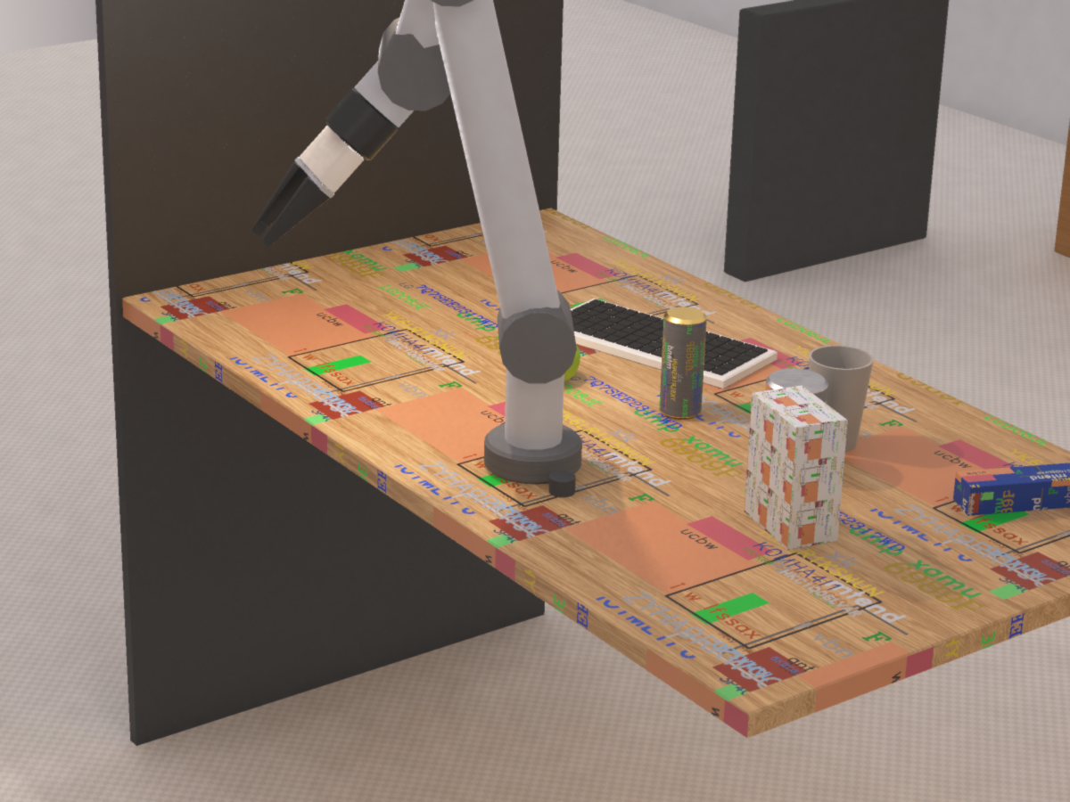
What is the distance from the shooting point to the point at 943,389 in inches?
196.32

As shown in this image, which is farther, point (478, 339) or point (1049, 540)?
point (478, 339)

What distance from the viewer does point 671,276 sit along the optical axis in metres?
3.490

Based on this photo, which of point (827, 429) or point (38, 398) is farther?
point (38, 398)

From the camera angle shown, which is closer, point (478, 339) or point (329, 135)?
point (329, 135)

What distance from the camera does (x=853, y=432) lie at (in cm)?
293.3

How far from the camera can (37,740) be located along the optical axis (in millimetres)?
3642

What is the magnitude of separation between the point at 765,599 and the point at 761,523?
175 millimetres

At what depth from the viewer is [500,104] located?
2.677 m

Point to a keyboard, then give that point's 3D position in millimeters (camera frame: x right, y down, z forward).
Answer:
(646, 342), at (147, -78, 3207)

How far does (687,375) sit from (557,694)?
968mm

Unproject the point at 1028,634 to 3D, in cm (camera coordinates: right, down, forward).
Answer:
(82.4, 39.1, 402.8)

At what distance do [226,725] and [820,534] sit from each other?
131.7 centimetres

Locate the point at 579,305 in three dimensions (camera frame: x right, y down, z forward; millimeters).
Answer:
(61, -132, 3336)

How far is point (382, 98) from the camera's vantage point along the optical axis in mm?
2707

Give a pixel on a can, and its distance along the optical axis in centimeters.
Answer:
(682, 363), 298.4 centimeters

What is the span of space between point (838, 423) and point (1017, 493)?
273 millimetres

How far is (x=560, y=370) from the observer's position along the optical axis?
278.5cm

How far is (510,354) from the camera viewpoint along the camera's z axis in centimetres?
277.4
